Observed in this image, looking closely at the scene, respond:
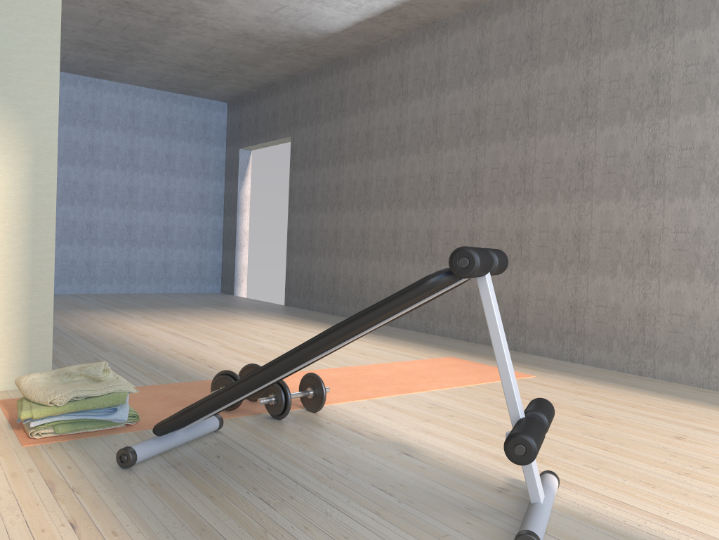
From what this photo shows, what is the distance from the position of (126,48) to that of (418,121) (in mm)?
3344

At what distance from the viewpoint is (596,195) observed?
13.9 feet

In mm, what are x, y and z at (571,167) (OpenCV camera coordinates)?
(1497, -720, 4387)

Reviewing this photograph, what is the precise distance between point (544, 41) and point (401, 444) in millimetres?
3455

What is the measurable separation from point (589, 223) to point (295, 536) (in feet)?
11.0

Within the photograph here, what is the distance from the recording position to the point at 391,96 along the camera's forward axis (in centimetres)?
602

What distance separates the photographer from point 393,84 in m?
5.99

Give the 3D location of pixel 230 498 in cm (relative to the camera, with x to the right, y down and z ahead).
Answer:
(-37, 66, 179)

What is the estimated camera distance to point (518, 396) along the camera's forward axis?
1.74 meters

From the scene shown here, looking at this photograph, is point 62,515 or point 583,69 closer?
point 62,515

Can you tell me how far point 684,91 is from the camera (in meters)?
3.76

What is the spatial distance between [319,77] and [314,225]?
1673mm

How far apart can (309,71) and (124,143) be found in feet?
9.13

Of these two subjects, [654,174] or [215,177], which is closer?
[654,174]

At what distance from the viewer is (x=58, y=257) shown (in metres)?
7.83

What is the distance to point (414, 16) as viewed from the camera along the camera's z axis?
5413 mm

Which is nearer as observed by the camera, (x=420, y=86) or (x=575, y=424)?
(x=575, y=424)

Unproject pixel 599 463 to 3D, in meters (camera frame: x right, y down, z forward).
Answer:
(0.86, 0.69, 2.24)

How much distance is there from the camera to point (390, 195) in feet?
19.7

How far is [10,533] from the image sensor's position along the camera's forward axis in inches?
59.9

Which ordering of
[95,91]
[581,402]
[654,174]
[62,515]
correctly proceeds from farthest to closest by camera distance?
[95,91]
[654,174]
[581,402]
[62,515]

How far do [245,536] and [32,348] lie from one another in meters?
1.92

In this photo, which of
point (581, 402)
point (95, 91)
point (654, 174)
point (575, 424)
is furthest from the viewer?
point (95, 91)
